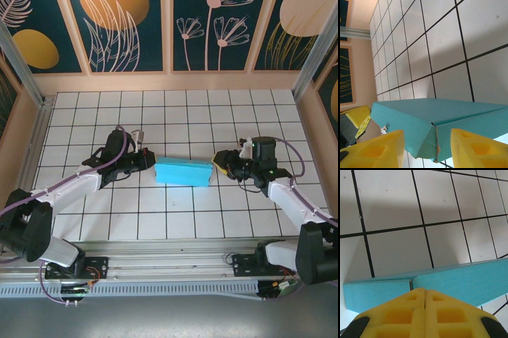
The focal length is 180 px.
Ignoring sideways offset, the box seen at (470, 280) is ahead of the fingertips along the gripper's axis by 36mm.
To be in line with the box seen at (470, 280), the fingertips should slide 36mm to the right.
